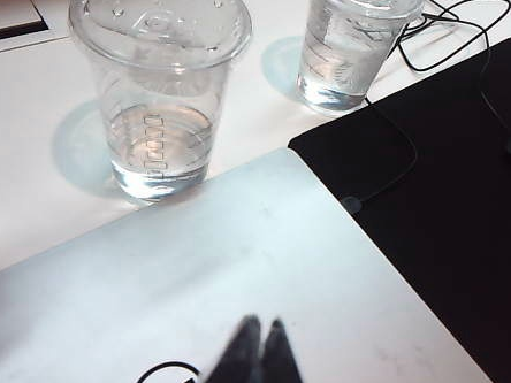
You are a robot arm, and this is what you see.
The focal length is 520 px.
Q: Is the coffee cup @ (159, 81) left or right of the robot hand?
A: left
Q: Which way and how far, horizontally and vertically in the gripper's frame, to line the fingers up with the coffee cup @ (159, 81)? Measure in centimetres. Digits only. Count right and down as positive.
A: [-8, 3]
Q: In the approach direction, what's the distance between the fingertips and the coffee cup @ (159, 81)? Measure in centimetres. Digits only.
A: 19
